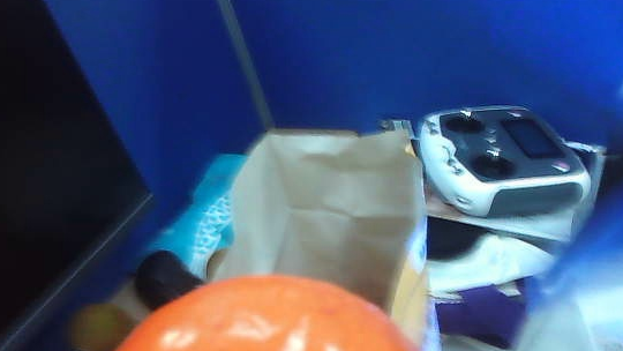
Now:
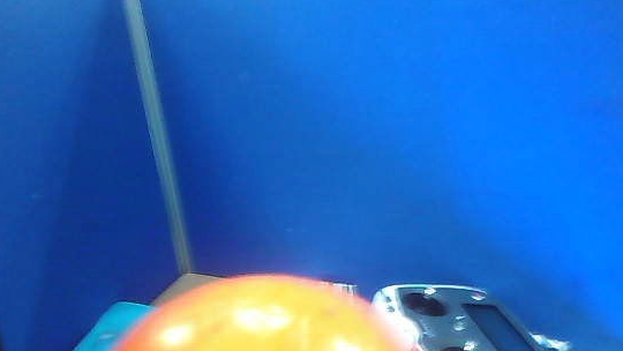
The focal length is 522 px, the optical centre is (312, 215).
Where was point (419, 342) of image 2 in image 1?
[455, 155]
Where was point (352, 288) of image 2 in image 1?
[407, 122]
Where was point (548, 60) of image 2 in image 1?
out of view
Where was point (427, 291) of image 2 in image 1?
[468, 115]
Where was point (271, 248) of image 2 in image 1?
[335, 95]
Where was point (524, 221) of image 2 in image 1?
[556, 35]
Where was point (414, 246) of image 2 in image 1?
[459, 74]
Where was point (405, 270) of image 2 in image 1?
[453, 98]
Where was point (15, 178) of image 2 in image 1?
[121, 59]
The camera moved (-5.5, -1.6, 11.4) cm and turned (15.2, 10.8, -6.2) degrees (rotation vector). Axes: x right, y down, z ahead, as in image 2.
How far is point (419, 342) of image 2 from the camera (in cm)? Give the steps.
Match in image 1: (455, 155)
Lens distortion: small
Without the rotation = (455, 155) rotated by (-15.2, -10.8, 6.2) degrees = (352, 304)
Disparity in x = 352 - 419 = -67 px
Pixels from centre = 352 - 312 = 40 px
Depth = (focal length · move right - pixels from centre · move ahead) / disparity = (522 · (-5.5) - 40 · 11.4) / (-67) = (-2871 - 456) / (-67) = -3327 / (-67) = 49.7 cm
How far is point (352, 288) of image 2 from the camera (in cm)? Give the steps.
Match in image 1: (407, 122)
Lens distortion: small
Without the rotation = (407, 122) rotated by (-15.2, -10.8, 6.2) degrees = (309, 267)
Disparity in x = 309 - 352 = -43 px
Pixels from centre = 309 - 312 = -3 px
Depth = (focal length · move right - pixels from centre · move ahead) / disparity = (522 · (-5.5) - (-3) · 11.4) / (-43) = (-2871 - (-34.2)) / (-43) = -2836.8 / (-43) = 66.0 cm
